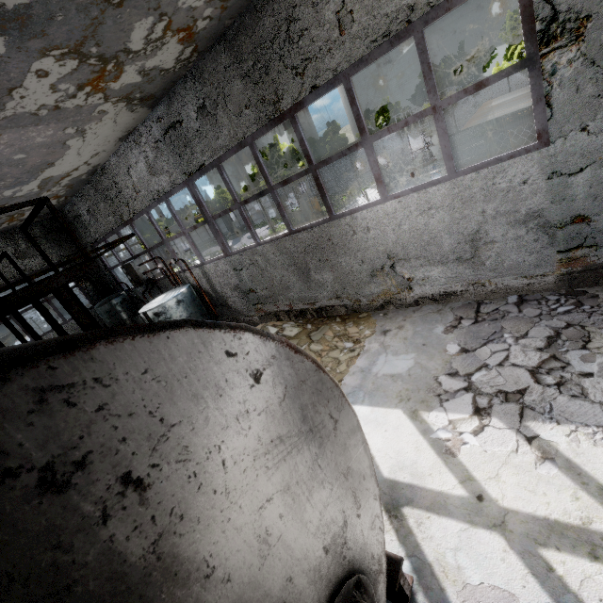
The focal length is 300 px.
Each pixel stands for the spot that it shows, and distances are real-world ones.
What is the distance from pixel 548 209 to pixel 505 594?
211 inches

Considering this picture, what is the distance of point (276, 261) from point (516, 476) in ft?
22.7

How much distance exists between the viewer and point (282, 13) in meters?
5.45

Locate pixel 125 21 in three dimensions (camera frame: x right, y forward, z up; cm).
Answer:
(-269, 462, 429)

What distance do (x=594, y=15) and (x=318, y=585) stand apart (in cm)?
682

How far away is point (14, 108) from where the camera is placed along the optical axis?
5355 millimetres

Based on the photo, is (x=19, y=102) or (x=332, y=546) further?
(x=19, y=102)

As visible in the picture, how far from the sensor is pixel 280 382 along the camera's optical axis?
1.88m

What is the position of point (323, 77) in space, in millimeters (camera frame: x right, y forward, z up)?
(416, 5668, 4207)

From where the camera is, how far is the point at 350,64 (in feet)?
17.6

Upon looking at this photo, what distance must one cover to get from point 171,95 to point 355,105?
4.79m

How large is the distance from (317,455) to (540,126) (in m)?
5.78

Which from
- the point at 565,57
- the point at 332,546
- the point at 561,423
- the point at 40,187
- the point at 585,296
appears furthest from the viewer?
the point at 40,187

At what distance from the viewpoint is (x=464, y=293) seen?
21.5 ft

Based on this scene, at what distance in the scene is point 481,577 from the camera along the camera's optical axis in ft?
9.12

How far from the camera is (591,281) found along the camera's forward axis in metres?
5.34

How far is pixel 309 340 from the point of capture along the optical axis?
744 centimetres

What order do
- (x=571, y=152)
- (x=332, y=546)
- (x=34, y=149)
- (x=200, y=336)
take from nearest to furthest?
(x=200, y=336) < (x=332, y=546) < (x=571, y=152) < (x=34, y=149)

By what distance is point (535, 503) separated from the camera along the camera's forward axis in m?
3.08

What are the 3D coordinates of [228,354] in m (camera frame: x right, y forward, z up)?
(-0.39, 1.61, -0.28)

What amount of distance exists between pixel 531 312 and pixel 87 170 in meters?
13.0

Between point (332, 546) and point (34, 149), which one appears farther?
point (34, 149)

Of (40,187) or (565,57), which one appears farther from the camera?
(40,187)
